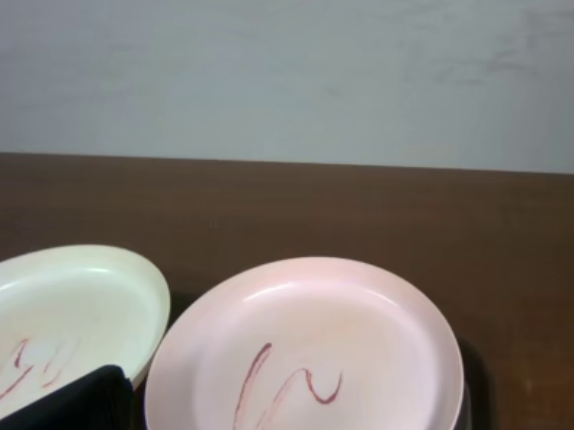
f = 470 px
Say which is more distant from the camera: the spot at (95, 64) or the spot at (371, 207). The spot at (95, 64) is the more distant one.
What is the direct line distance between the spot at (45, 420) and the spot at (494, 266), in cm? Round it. Just about 40 centimeters.
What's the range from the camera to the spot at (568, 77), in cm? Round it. It's 52 centimeters away.
